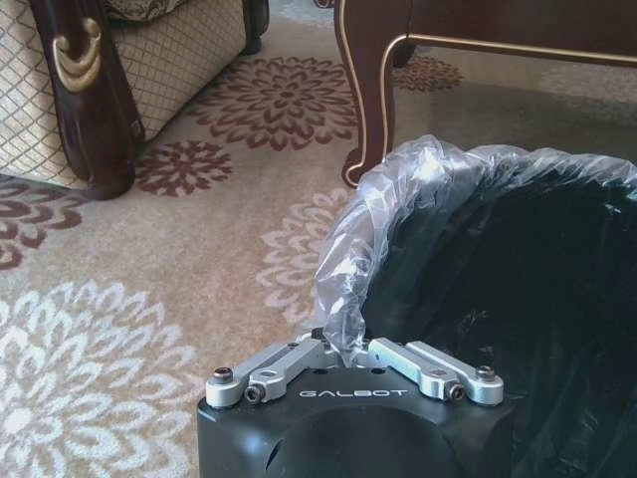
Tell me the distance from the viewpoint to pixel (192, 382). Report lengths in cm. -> 53.4 centimeters
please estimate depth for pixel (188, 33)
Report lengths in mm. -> 928 millimeters
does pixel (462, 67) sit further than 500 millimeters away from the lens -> yep
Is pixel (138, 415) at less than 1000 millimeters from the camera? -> yep
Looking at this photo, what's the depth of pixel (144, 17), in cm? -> 72.7 centimeters
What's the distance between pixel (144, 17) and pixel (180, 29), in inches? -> 7.1 inches
